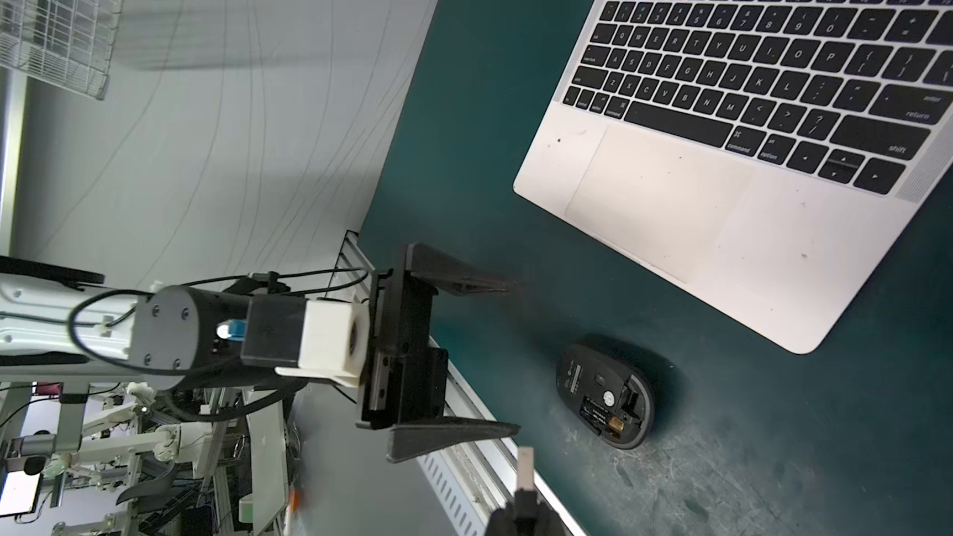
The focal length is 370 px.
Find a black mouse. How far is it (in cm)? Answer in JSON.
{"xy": [603, 388], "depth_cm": 28.6}
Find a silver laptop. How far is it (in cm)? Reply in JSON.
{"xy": [750, 137], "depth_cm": 25.8}
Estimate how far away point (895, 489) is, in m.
0.195
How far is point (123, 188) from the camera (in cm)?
48.5
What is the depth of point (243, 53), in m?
0.482
